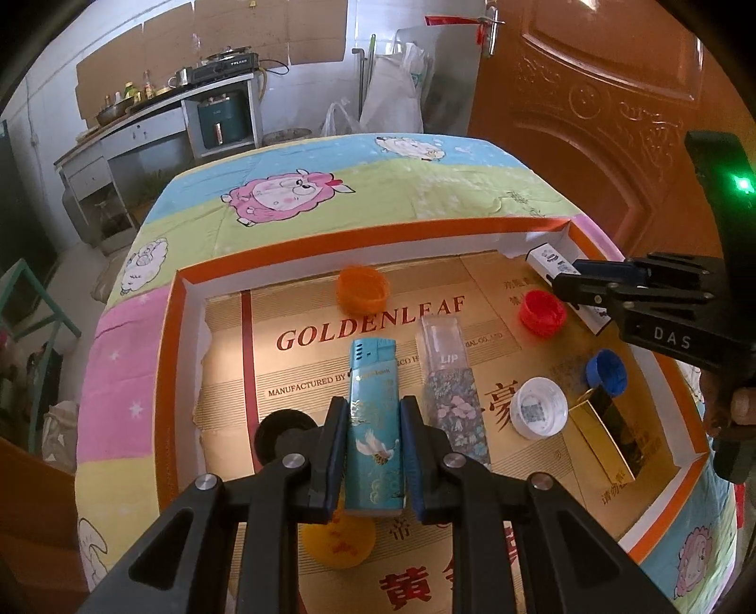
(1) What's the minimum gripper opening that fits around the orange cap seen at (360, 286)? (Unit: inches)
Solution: 1.2 inches
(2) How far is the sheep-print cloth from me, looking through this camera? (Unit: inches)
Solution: 10.3 inches
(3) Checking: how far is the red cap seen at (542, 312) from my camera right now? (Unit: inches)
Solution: 6.4 inches
